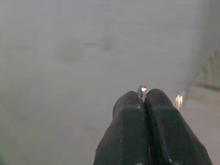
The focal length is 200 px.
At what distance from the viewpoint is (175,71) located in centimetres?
24.8

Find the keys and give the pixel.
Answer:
(214, 62)

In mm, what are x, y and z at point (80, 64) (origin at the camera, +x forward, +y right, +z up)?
(366, -53, 32)

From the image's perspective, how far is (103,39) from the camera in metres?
0.311

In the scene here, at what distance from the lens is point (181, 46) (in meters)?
0.234

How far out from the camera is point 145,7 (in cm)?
24.9

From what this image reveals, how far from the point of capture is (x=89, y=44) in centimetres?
33.4

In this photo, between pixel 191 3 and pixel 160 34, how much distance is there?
0.161 ft

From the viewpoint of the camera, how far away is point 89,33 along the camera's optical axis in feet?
1.070

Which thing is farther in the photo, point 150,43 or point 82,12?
point 82,12

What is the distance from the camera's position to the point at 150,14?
248 millimetres

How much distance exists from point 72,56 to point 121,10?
0.457ft

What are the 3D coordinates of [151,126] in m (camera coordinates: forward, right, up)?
(0.070, 0.015, -0.016)

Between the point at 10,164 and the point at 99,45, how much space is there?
2.716 feet

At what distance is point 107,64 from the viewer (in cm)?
32.2

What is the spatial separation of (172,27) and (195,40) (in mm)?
32

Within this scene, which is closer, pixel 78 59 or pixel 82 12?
pixel 82 12

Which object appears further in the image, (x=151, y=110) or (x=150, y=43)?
(x=150, y=43)
